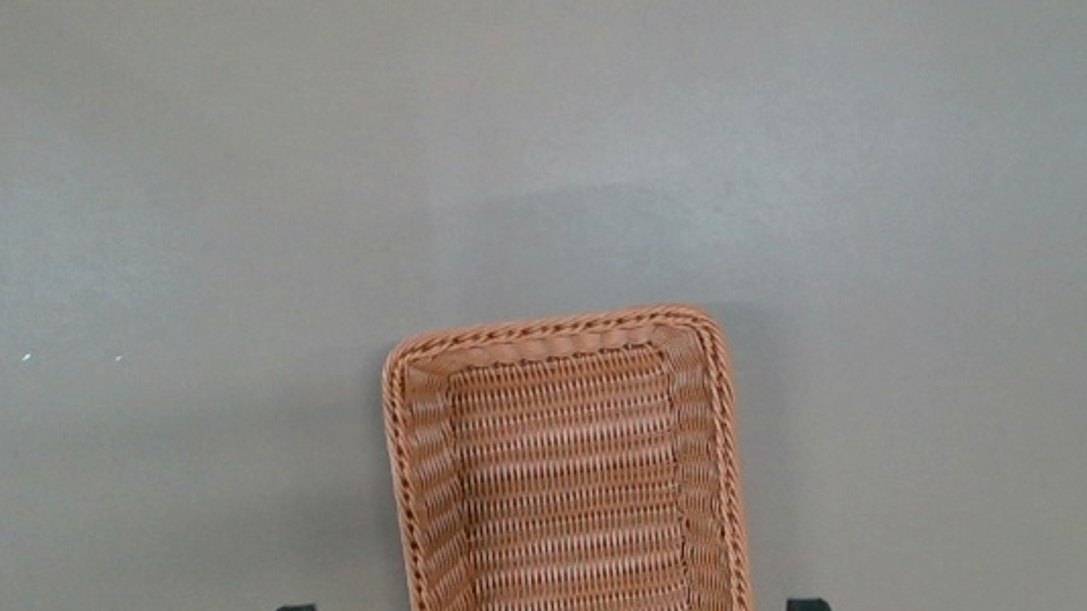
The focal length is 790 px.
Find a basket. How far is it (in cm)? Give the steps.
Pixel: (564, 463)
Edges: (408, 568), (743, 526)
Apparent size = sqrt((743 - 408)**2 + (568 - 526)**2) = 338 px
Physical size ~ 24.1 cm
Depth = focal length * physical size / apparent size = 790 * 24.1 / 338 = 56.3 cm
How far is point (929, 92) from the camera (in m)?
0.605
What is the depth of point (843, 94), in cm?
60.3
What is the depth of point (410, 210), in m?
0.600
